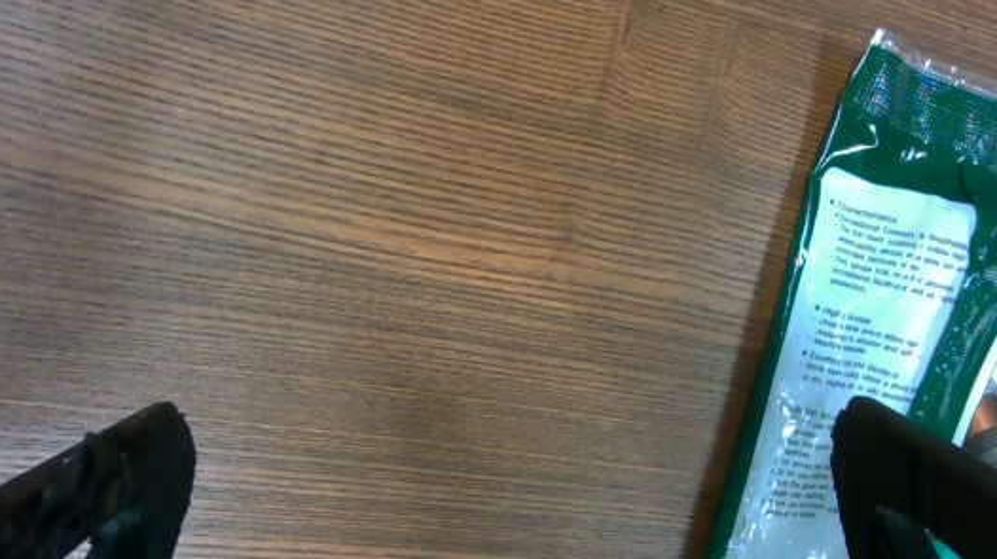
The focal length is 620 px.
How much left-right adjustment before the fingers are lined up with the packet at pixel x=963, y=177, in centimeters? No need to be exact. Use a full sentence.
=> Measured sideways from the fingers, the position of the packet at pixel x=963, y=177 is 15 cm right.
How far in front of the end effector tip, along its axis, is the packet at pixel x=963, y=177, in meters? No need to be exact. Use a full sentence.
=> The remaining forward travel before the fingers are even with the packet at pixel x=963, y=177 is 0.12 m.
